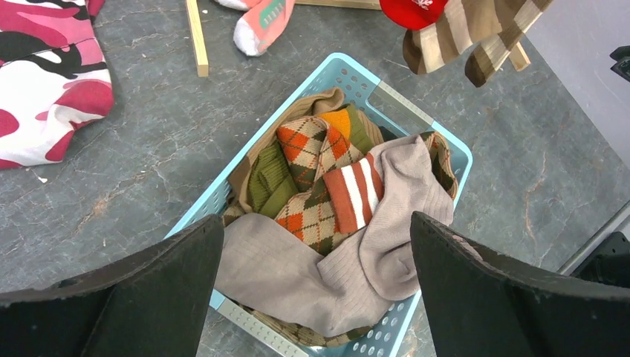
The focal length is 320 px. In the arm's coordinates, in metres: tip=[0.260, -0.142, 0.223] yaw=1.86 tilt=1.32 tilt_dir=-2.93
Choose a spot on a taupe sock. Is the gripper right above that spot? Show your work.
Taupe sock: at (319, 276)
Going straight down, the gripper lands at: (264, 273)
Error right in the picture ≈ 0.051 m
Error up in the picture ≈ -0.002 m
Picture right, in the arm's axes = (cos(yaw), sin(yaw)) = (cos(1.86), sin(1.86)) = (-0.285, 0.958)
Picture up, in the arm's axes = (-sin(yaw), cos(yaw)) = (-0.958, -0.285)
Move = error right × picture right + error up × picture up = 0.051 × (-0.285, 0.958) + (-0.002) × (-0.958, -0.285) = (-0.013, 0.049) m
Target = tip + move = (0.260, -0.142) + (-0.013, 0.049) = (0.247, -0.093) m
Distance to move = √((-0.013)² + 0.049²) = 0.051 m
Lined up (within 0.02 m)? 0.051 ≥ 0.02, so no
